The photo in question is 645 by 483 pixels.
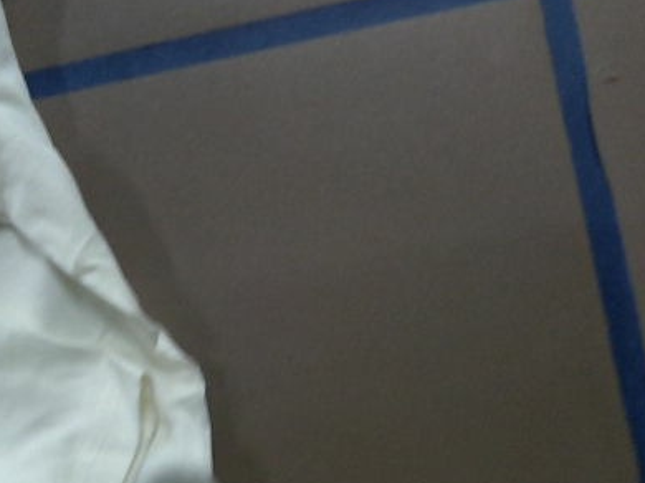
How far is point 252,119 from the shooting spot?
241 mm

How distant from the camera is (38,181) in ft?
0.773

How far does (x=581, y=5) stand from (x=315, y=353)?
0.132 meters

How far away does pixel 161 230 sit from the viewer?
0.780ft

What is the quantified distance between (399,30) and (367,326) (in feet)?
0.301

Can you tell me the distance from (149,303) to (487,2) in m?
0.139

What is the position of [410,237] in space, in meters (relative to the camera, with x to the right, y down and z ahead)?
(0.027, -0.001, 0.237)

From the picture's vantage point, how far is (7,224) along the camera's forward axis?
0.767ft

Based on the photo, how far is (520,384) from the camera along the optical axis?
0.233 m

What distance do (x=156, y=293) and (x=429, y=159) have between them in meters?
0.094

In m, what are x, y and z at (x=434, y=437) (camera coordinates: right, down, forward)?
(0.034, 0.059, 0.232)

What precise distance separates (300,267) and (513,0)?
0.103 m

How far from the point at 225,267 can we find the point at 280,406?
0.046m

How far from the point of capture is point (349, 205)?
0.783ft

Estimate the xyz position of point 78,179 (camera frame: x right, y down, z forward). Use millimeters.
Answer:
(-77, -20, 239)

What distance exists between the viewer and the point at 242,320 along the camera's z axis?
0.235 m

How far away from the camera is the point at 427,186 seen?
239 millimetres

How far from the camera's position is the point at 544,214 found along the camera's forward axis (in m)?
0.238
